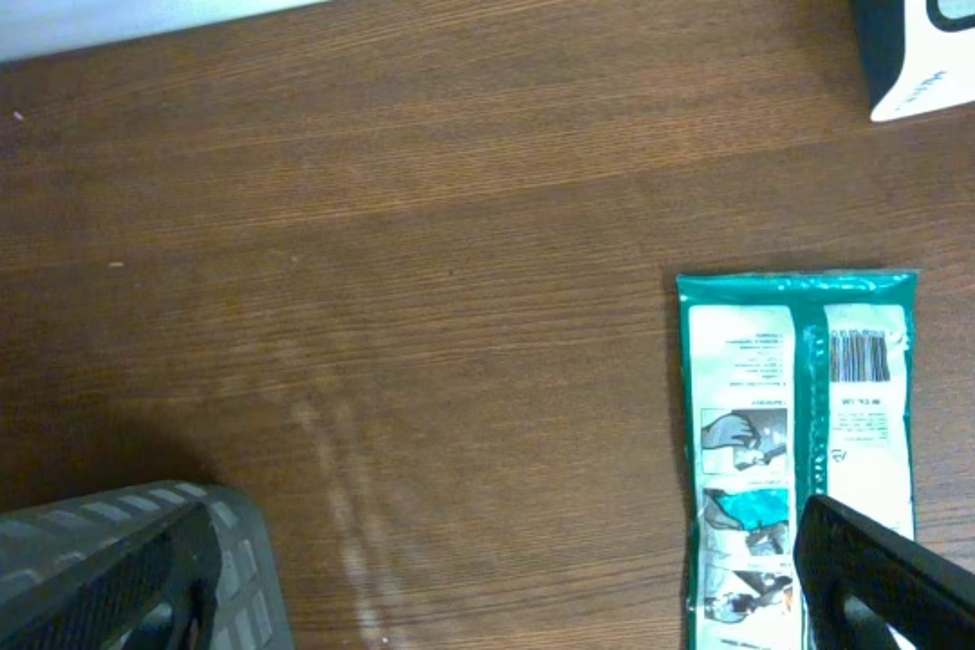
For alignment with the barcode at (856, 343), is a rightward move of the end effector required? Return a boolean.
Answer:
True
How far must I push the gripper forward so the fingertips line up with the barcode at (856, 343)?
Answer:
~9.3 inches
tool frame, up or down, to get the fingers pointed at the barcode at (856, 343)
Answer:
Down
